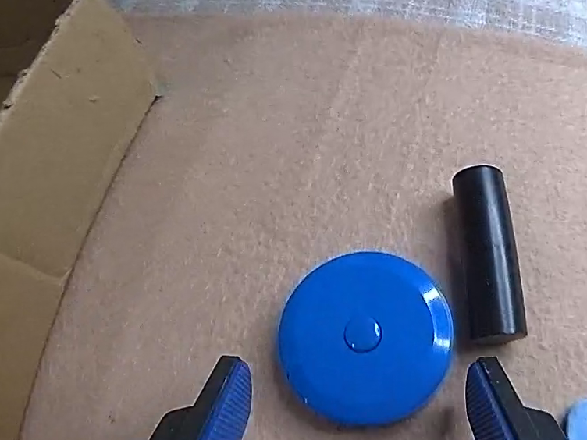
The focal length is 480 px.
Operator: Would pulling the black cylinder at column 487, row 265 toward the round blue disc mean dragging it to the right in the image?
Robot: no
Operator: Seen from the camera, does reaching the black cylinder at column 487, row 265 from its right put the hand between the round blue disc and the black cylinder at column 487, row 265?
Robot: no
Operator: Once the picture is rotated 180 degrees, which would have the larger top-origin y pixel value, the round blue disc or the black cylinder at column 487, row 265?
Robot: the black cylinder
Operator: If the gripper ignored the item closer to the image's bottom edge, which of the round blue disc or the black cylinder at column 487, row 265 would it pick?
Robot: the black cylinder
